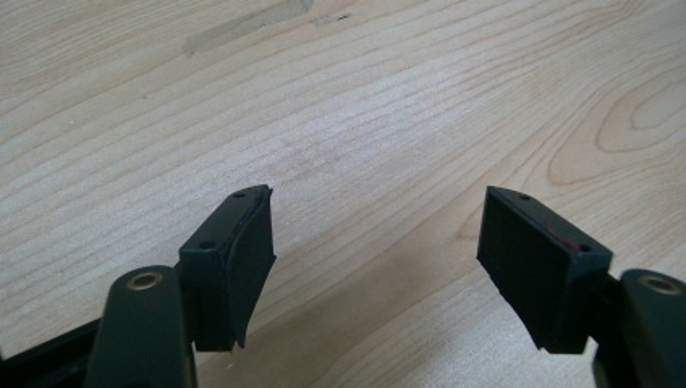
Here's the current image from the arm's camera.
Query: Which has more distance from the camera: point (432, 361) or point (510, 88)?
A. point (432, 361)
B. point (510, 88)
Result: B. point (510, 88)
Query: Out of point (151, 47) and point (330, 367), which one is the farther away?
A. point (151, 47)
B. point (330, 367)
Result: A. point (151, 47)
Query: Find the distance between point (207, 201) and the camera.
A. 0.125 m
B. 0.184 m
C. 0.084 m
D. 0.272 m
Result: A. 0.125 m
